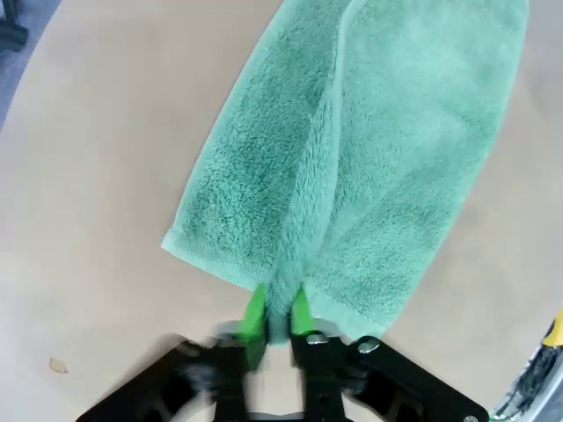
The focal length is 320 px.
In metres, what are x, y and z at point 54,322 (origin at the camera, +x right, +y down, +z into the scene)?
(-0.172, 0.081, 0.191)

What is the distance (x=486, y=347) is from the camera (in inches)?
10.35

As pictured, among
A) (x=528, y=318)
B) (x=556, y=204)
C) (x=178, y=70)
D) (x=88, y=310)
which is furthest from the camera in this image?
(x=528, y=318)

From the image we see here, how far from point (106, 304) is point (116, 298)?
1.1 cm

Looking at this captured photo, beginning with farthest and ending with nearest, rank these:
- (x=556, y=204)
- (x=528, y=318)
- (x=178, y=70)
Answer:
(x=528, y=318) → (x=556, y=204) → (x=178, y=70)

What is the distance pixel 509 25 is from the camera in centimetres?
19.0

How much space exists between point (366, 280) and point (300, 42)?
16.5 cm

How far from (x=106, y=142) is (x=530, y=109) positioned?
0.338 metres

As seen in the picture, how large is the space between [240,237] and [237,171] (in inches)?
1.64

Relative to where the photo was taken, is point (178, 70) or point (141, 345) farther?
point (141, 345)

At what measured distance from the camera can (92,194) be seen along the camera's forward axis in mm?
179

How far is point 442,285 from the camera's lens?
0.764 feet

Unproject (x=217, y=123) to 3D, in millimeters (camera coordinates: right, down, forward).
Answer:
(-37, -55, 182)

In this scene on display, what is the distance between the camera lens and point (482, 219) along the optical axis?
0.226 meters

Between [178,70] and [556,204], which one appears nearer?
[178,70]

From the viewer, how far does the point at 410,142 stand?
0.198 meters

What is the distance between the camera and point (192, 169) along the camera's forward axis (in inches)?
7.32

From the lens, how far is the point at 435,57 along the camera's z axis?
0.618ft

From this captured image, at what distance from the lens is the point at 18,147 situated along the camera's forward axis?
16.2 cm

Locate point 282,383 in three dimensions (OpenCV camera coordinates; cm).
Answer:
(0.2, 13.4, 23.0)

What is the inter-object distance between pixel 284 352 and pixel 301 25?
227 millimetres

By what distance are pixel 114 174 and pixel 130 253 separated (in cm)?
5.2
